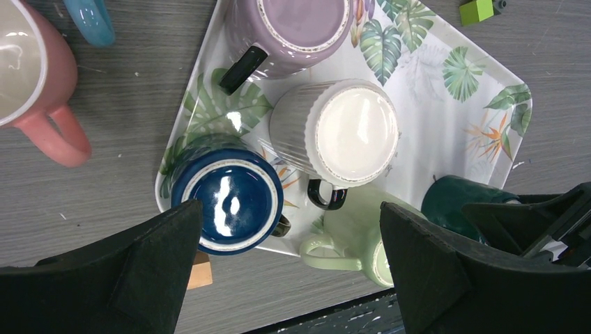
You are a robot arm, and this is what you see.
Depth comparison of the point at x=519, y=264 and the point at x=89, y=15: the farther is the point at x=89, y=15.
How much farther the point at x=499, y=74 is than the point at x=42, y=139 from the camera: 9.2 inches.
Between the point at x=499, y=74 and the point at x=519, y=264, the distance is 17.0 inches.
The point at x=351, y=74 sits 12.8 inches from the camera.
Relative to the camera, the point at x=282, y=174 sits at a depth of 12.5 inches.
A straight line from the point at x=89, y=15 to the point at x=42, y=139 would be 2.9 inches long.
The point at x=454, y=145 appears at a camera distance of 15.8 inches.
